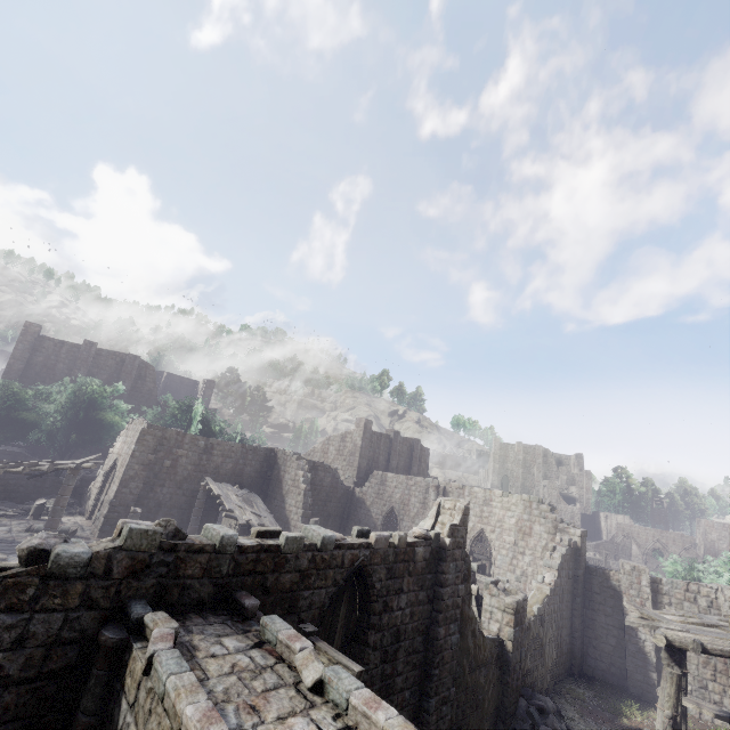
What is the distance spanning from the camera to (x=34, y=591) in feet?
16.3

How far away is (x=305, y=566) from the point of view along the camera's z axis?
318 inches

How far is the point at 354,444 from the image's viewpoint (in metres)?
37.6

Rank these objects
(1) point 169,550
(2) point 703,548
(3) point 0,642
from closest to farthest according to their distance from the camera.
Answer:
(3) point 0,642 < (1) point 169,550 < (2) point 703,548

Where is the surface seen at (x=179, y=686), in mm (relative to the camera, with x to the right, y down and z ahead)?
(-1982, 3433, 3902)

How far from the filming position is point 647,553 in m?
57.6

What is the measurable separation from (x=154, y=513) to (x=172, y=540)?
20917 millimetres

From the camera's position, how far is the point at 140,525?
6020 millimetres

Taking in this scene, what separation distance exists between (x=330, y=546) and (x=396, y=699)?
541cm

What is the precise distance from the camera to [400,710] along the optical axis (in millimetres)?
10070

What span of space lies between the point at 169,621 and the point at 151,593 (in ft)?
3.11

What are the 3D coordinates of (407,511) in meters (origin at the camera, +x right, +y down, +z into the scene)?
(3.61, 12.37, 30.80)

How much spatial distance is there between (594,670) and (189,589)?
2528 centimetres

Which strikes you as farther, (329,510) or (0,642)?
(329,510)

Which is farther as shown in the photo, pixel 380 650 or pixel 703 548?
pixel 703 548

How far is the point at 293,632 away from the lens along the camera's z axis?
5.63 meters

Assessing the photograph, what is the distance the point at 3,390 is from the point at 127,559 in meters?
32.8

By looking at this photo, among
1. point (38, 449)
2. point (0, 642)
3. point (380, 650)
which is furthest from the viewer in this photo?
point (38, 449)

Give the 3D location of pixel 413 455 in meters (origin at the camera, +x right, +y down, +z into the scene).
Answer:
(5.77, 10.80, 43.47)

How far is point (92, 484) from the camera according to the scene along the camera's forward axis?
2634cm

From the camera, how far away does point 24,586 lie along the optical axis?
16.1 feet

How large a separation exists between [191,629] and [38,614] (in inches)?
79.5

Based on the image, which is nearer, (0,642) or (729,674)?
(0,642)
